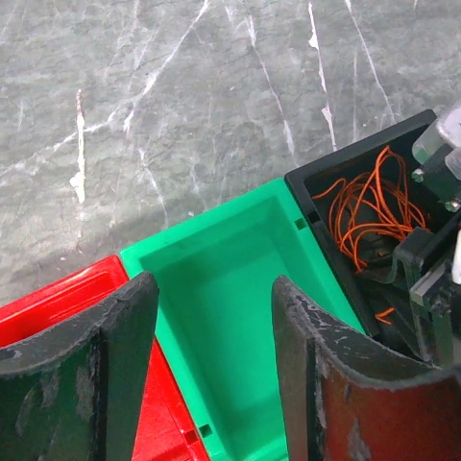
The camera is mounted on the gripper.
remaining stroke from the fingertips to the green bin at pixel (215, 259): 0.120 m
